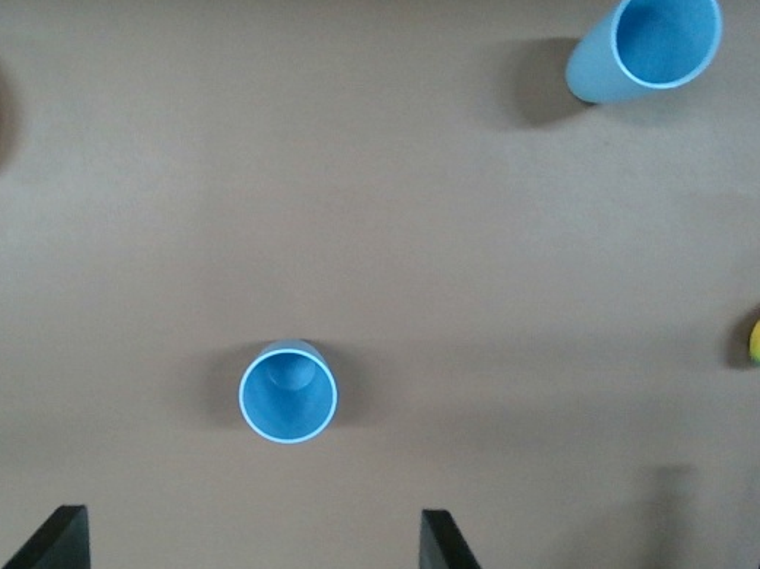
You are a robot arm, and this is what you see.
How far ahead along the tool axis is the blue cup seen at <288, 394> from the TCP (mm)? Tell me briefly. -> 377 mm forward.
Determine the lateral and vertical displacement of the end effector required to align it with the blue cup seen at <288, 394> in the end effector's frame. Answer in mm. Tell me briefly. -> Go 6 mm to the right and 59 mm down.
